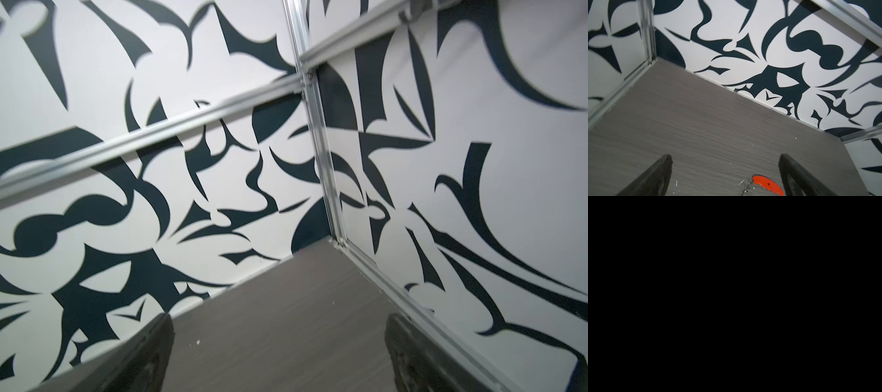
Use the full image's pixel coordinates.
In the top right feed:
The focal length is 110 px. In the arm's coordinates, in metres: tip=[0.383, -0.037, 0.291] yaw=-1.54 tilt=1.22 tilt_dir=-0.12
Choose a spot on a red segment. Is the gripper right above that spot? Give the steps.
Red segment: at (767, 185)
Going straight down, the gripper lands at: (681, 189)
Error right in the picture ≈ 0.268 m
Error up in the picture ≈ 0.016 m
Picture right, in the arm's axes = (cos(yaw), sin(yaw)) = (cos(-1.54), sin(-1.54)) = (0.031, -1.000)
Picture up, in the arm's axes = (-sin(yaw), cos(yaw)) = (1.000, 0.031)
Move = error right × picture right + error up × picture up = 0.268 × (0.031, -1.000) + 0.016 × (1.000, 0.031) = (0.024, -0.268) m
Target = tip + move = (0.383, -0.037) + (0.024, -0.268) = (0.407, -0.305) m
Length of the move = √(0.024² + (-0.268)²) = 0.269 m
Lined up (within 0.02 m)? 0.269 ≥ 0.02, so no
